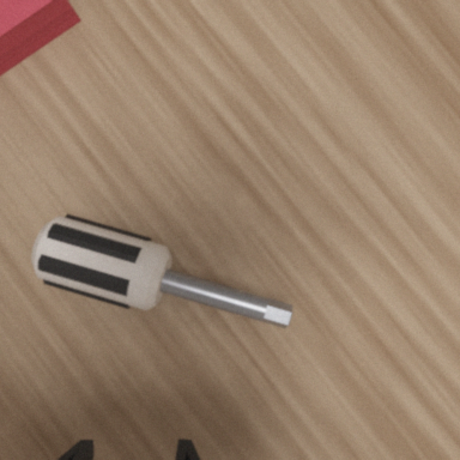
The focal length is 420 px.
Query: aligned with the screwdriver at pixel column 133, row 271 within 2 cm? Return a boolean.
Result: False
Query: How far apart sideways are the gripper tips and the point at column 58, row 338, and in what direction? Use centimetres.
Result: Left 4.6 cm.
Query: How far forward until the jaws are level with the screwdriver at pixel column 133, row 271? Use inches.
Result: 1.8 in.
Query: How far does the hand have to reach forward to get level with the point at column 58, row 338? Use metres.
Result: 0.071 m.
